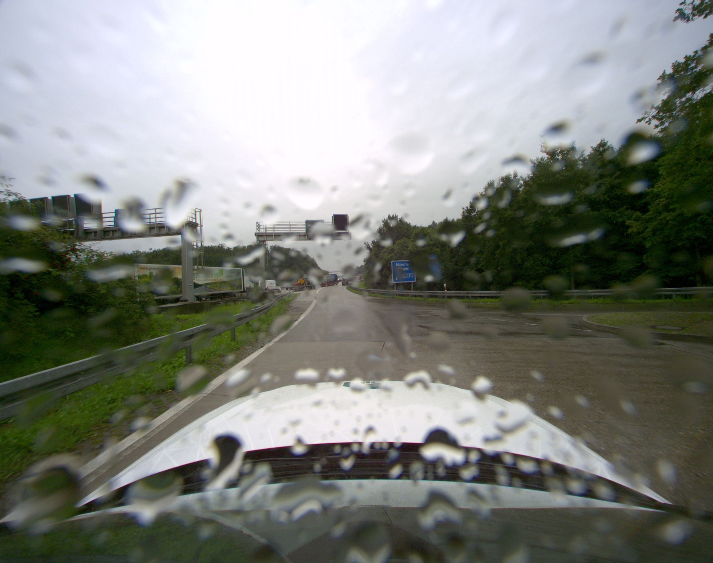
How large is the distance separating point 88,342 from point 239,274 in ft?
93.5

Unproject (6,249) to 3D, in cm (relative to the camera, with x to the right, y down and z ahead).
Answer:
(-661, -55, 497)

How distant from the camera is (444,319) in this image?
10.4m

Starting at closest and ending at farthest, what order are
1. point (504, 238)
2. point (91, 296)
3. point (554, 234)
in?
1. point (91, 296)
2. point (554, 234)
3. point (504, 238)

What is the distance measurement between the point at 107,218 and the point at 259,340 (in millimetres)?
18386

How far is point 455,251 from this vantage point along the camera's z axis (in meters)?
40.9

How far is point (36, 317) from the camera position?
5860 millimetres

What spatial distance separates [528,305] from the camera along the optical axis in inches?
656

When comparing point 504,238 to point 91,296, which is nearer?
point 91,296

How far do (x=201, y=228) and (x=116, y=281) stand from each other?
47.4 ft

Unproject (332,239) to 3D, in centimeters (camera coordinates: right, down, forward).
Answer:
(-282, -384, 2581)

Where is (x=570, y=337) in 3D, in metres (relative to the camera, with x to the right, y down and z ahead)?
(5.32, 1.45, 6.78)

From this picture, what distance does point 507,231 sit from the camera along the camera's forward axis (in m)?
28.0

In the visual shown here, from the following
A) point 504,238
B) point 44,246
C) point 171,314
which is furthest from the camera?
point 504,238

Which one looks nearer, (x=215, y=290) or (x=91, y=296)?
(x=91, y=296)

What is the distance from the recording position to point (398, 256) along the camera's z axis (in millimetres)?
32791

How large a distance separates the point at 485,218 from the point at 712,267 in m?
17.5

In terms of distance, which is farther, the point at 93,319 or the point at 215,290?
the point at 215,290

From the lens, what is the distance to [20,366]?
450cm

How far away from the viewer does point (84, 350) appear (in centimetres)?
544

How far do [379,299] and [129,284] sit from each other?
895 inches

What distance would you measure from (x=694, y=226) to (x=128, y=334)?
1082 inches

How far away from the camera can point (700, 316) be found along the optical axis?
25.4 ft
